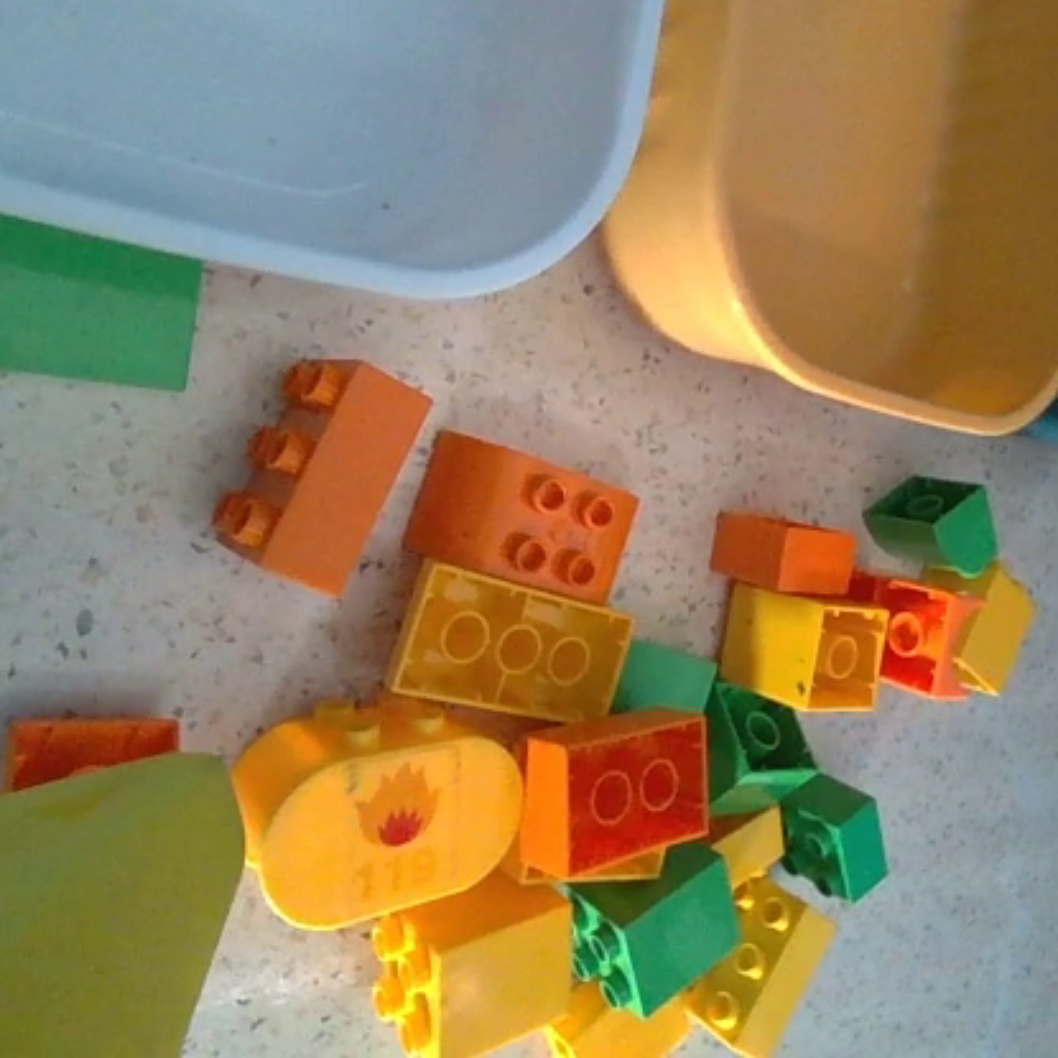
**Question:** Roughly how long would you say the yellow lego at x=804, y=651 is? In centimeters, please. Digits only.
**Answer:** 4.7

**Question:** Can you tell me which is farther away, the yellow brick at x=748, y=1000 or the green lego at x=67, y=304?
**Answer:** yellow brick

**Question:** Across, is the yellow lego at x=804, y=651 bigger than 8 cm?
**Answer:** No

